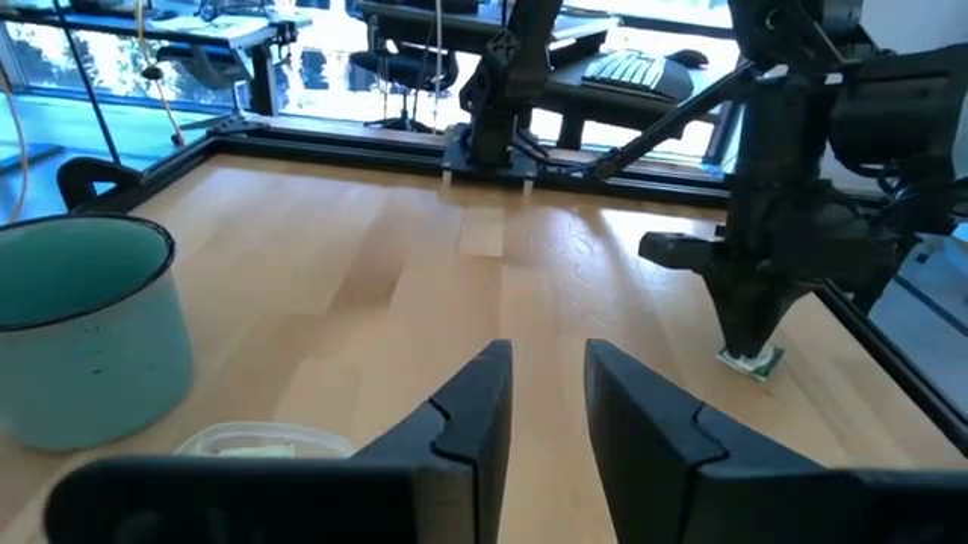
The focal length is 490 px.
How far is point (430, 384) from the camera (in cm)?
33.8
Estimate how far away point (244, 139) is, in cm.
65.1
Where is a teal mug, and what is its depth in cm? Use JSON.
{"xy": [96, 346], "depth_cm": 24.1}
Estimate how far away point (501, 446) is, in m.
0.086
